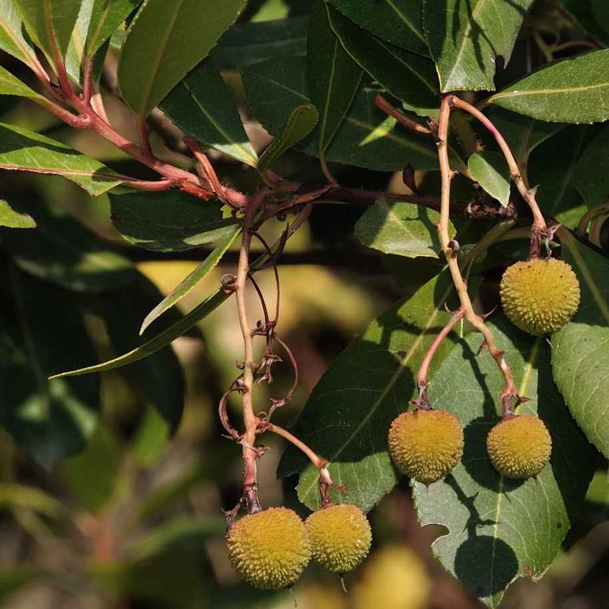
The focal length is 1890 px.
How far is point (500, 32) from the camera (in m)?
0.416
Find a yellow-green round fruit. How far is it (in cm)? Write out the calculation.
Location: (540, 294)
Edges: (502, 297), (579, 292)
Apparent span = sqrt((579 - 502)**2 + (297 - 292)**2) = 77 px
Actual span ~ 1.6 cm
Distance = focal length * actual span / apparent span = 1890 * 1.6 / 77 = 39.3 cm
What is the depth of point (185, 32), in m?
0.411
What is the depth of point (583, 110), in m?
0.406
